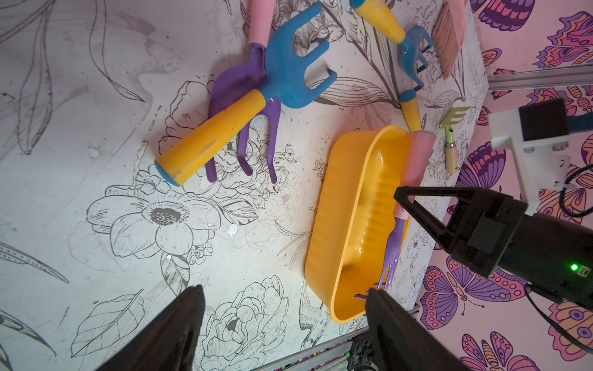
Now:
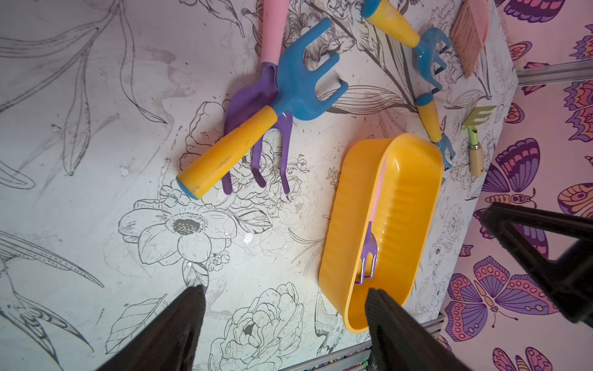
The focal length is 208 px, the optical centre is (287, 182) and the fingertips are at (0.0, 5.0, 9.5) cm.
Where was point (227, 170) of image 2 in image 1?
[211, 156]
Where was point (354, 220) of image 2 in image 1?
[340, 212]
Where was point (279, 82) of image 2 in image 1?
[268, 65]
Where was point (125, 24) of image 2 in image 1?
out of view
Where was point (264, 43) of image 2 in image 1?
[252, 23]
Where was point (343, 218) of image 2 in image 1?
[330, 210]
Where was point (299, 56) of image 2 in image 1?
[288, 40]
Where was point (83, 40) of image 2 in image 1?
out of view
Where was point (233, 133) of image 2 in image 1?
[218, 116]
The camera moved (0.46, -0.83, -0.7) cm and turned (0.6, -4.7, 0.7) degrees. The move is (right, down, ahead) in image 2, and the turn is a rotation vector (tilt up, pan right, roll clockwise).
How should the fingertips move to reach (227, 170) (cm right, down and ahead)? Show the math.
Match in image 1: (211, 156)
Lens distortion: small
Corrected for the turn = (211, 156) rotated by (-0.6, 4.7, -0.7) degrees = (230, 160)
Disparity in y = 160 - 170 = -10 px
Pixels from centre = 160 - 182 = -22 px
Depth = (focal length * move down - pixels from centre * move ahead) / disparity = (208 * (-0.83) - (-22) * (-0.7)) / (-10) = (-172.64 - 15.4) / (-10) = -188.04 / (-10) = 18.8 cm
Right of the camera = (x - centre x) * depth / focal length = (227 - 287) * 18.8 / 208 = -5.4 cm
Down from the camera = (y - centre y) * depth / focal length = (170 - 182) * 18.8 / 208 = -1.1 cm
From the fingertips = (right, down, depth) - fingertips = (-5.4, -1.1, 18.8) - (0.0, 5.0, 9.5) = (-5.4, -6.1, 9.3) cm
Is that point where the fingertips would close? no
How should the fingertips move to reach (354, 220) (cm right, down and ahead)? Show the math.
Match in image 1: (340, 212)
Lens distortion: small
Corrected for the turn = (340, 212) rotated by (-0.6, 4.7, -0.7) degrees = (359, 214)
Disparity in y = 214 - 220 = -6 px, too small to triangulate
Depth ≈ 24.9 cm
Right of the camera ≈ 8.0 cm
Down from the camera ≈ 4.3 cm
From the fingertips = (right, down, depth) - fingertips = (8.0, 4.3, 24.9) - (0.0, 5.0, 9.5) = (8.0, -0.7, 15.4) cm
Is that point where the fingertips would close? no
